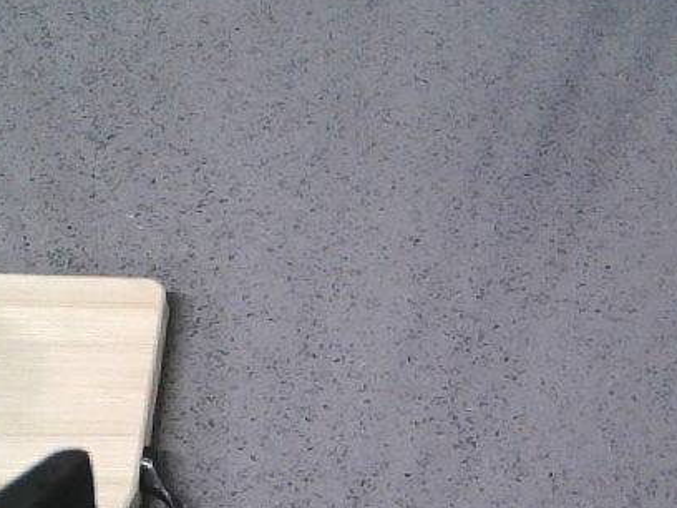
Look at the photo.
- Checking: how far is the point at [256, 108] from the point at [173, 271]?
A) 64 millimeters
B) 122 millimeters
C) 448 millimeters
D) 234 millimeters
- B
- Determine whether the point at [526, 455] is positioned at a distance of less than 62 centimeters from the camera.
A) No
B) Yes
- B
